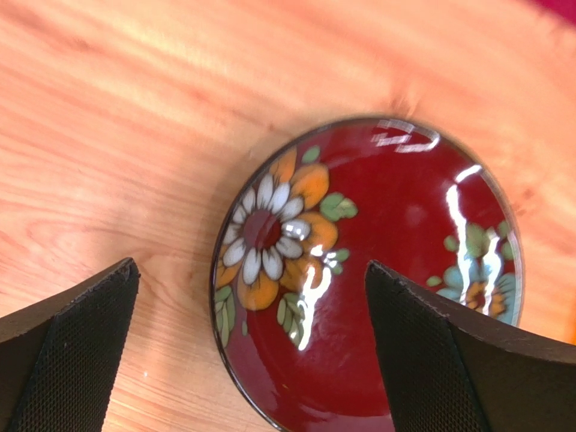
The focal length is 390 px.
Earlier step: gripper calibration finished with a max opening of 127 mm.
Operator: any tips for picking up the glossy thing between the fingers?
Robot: Grip it gently by the rim, since its glossy surface may be slippery.
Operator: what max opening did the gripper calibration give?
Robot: The calibration gave a max opening of 127 mm.
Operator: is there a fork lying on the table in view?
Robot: No, there's no fork in view.
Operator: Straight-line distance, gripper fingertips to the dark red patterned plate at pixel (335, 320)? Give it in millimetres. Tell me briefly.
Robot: Roughly 67 mm.
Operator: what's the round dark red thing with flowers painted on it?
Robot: A decorated plate
